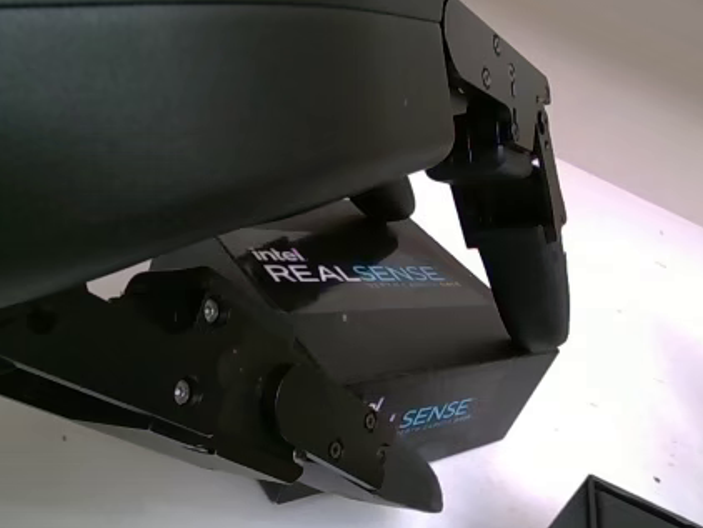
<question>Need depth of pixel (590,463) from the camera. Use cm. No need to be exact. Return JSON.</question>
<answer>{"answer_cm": 22}</answer>
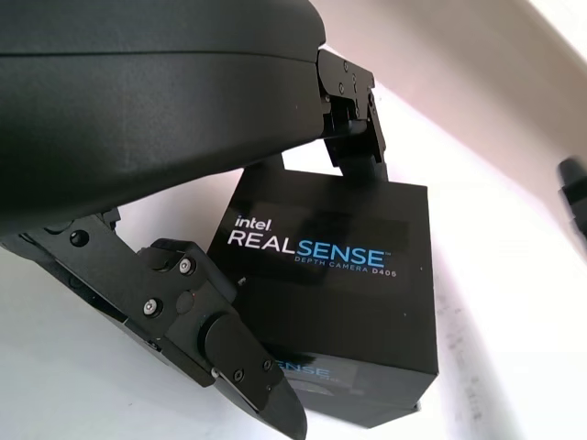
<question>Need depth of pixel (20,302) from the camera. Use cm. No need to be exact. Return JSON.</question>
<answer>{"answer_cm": 14}</answer>
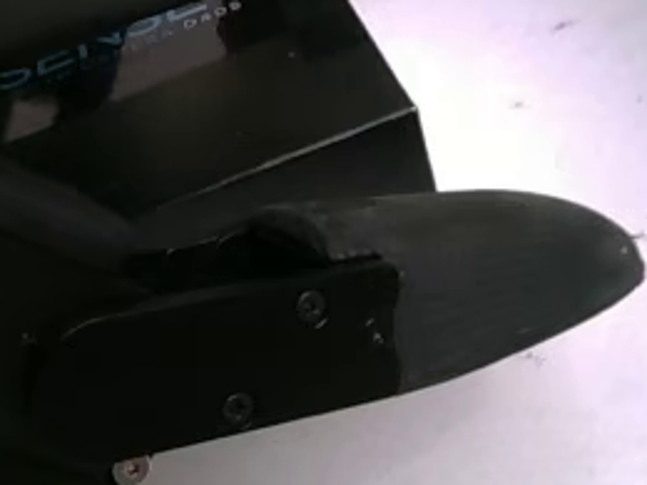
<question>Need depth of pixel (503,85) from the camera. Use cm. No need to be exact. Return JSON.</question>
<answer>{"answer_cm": 18}</answer>
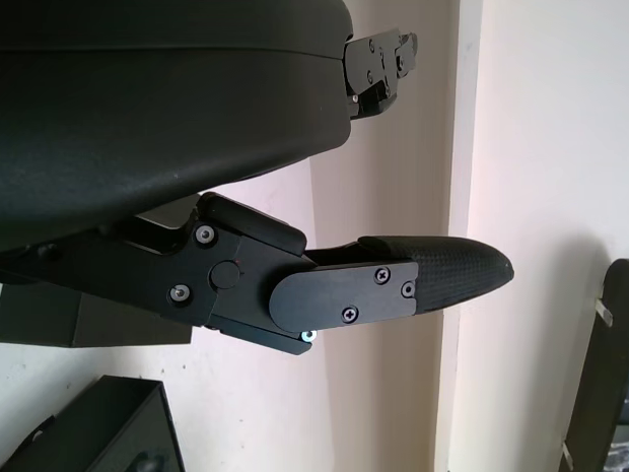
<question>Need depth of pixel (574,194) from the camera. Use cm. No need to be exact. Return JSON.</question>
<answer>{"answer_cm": 56}</answer>
